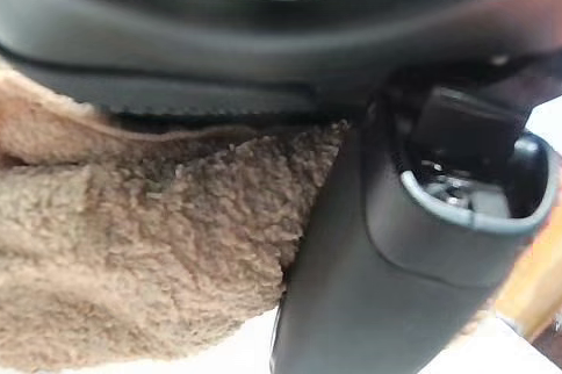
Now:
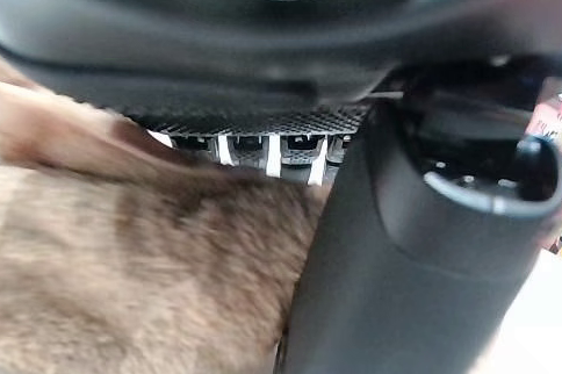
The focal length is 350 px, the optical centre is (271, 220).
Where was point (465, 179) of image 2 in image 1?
on the gripper
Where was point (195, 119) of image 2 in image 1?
on the gripper
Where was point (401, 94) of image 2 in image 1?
on the gripper
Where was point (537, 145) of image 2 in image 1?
on the gripper
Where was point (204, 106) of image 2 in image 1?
on the gripper
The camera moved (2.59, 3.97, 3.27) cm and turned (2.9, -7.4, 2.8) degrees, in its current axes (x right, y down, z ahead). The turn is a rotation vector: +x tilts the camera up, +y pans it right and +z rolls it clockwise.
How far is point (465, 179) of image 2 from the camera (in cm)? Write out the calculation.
In image 1: it moves with the camera, so can't triangulate
Estimated depth ≈ 5.2 cm
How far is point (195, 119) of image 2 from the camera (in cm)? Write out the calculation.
In image 1: it moves with the camera, so can't triangulate
Estimated depth ≈ 7.4 cm
